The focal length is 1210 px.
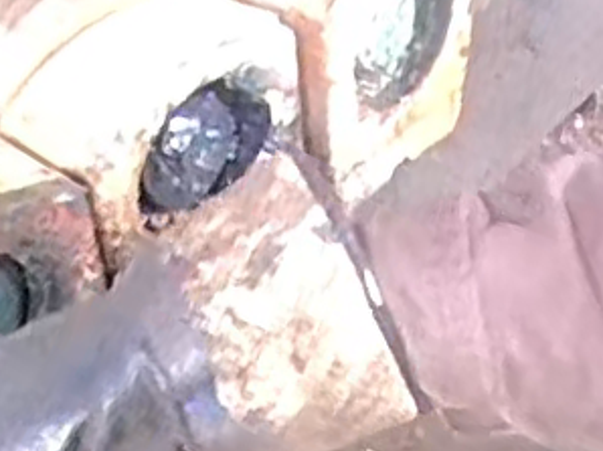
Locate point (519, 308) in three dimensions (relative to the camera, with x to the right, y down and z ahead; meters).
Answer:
(0.073, 0.028, 0.405)

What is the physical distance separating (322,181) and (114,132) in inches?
7.87

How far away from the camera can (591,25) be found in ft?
4.293

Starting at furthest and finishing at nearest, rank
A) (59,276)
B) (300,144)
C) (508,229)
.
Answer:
1. (300,144)
2. (59,276)
3. (508,229)

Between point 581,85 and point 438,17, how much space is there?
58.5 cm

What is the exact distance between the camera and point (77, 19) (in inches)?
25.92

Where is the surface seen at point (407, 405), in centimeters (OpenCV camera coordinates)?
(3.8, 6.5, 43.7)

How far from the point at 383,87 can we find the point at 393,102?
0.015 m

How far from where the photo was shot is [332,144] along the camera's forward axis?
0.767 meters

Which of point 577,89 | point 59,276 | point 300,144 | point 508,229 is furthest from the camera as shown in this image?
point 577,89

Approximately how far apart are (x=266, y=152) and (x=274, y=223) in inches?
12.49

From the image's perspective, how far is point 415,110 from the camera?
832 millimetres

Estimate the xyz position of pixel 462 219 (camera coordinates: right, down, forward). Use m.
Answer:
(0.057, -0.002, 0.423)

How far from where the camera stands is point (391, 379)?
429mm

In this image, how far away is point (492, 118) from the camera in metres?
1.182

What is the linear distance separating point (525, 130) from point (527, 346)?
2.905ft

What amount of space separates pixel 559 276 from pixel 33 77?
35.1 centimetres

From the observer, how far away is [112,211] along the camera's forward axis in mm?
632

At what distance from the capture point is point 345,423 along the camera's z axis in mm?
434

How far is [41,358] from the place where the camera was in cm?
43.4

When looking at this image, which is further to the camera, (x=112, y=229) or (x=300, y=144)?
(x=300, y=144)

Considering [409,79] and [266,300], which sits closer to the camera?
[266,300]

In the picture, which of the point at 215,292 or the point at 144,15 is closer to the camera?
the point at 215,292
